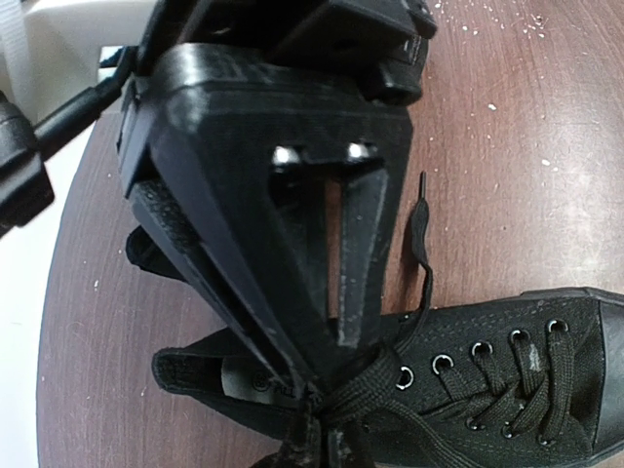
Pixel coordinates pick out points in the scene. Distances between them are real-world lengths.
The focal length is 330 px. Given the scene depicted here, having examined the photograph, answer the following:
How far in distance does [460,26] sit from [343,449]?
0.279 metres

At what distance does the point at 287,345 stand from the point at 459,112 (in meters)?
0.186

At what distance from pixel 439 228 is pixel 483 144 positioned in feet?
0.199

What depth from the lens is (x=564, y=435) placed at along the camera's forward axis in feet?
0.293

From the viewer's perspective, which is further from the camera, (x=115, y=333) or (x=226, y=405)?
(x=115, y=333)

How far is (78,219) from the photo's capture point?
1.183 feet

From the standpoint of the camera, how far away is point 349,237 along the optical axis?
0.083 meters

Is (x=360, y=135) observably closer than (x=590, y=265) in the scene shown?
Yes

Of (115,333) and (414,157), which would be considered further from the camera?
(115,333)

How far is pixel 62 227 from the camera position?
1.255 ft

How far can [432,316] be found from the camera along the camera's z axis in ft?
0.418

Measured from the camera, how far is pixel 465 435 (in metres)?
0.109

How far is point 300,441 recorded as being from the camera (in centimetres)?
6.9

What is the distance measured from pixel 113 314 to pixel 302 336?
0.956 ft

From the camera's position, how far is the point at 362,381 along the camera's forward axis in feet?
0.266

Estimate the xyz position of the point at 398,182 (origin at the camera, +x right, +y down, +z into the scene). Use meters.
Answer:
(0.020, -0.016, 0.083)

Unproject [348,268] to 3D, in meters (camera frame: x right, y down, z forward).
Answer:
(0.007, 0.006, 0.082)

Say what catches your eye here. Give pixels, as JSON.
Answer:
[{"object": "black lace", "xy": [375, 385]}]
